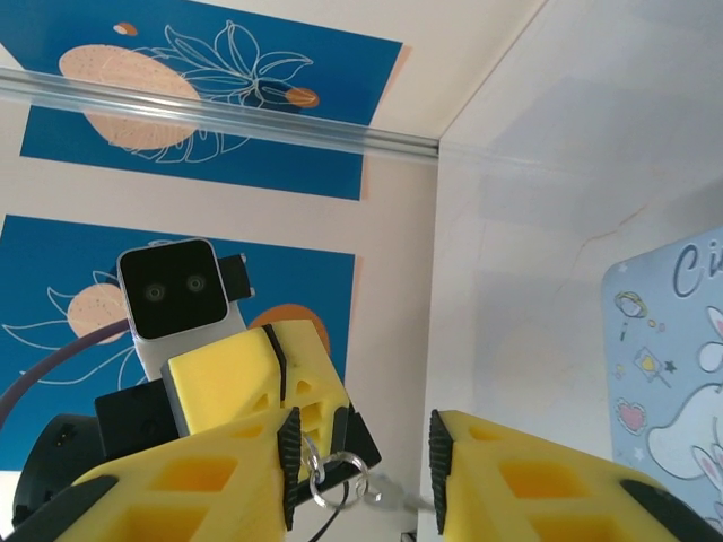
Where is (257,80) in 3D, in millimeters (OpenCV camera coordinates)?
(-171, -319, 739)

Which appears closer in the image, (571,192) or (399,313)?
(571,192)

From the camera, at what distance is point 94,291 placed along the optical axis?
30.05 inches

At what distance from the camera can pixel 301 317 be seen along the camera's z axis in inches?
32.05

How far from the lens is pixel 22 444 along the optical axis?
71.0 cm

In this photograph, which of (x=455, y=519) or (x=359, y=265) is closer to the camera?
(x=455, y=519)

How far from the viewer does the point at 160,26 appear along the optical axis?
630 millimetres

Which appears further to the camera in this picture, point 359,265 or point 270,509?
point 359,265

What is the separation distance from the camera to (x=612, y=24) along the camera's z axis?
0.375 metres

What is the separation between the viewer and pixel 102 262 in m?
0.774

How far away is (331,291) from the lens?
831 mm

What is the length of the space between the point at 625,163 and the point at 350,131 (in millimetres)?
597

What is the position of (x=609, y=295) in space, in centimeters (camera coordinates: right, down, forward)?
(13.5, 1.3, 23.9)

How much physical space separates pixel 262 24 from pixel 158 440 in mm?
603

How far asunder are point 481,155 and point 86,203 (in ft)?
2.232

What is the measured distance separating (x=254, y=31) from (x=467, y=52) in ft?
0.993

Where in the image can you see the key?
(391, 492)

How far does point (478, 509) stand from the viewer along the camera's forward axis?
5.9cm
